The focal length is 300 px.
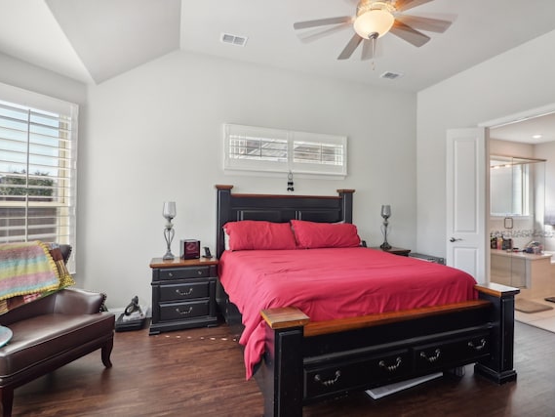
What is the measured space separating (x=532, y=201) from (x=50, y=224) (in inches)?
303

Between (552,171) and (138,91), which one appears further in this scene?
(552,171)

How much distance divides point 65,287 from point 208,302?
1298 millimetres

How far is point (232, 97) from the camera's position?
3.98 metres

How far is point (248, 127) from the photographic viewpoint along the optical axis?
3989 mm

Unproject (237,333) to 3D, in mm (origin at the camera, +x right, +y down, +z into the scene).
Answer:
(-362, 1141, 2780)

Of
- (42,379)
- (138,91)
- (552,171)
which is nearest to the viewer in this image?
(42,379)

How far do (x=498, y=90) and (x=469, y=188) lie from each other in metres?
1.27

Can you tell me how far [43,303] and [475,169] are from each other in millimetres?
4829

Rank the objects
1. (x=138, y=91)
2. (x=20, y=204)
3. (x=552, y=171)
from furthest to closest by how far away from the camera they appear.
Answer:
1. (x=552, y=171)
2. (x=138, y=91)
3. (x=20, y=204)

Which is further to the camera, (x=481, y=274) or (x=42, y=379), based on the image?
(x=481, y=274)

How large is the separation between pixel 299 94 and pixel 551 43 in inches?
112

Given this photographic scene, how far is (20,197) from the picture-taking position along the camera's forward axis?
290cm

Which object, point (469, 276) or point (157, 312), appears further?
point (157, 312)

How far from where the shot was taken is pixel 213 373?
7.73ft

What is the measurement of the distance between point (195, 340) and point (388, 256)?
2.09 m

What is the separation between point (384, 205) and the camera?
458cm

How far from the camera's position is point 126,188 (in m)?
3.56

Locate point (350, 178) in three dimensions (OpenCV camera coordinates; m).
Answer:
(1.11, -0.46, 4.53)

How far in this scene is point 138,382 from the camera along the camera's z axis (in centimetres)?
224

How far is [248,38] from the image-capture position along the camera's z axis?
347 centimetres

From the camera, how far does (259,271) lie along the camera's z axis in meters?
2.39

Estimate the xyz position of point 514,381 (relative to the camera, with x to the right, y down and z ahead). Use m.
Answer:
(1.74, 1.27, 2.17)
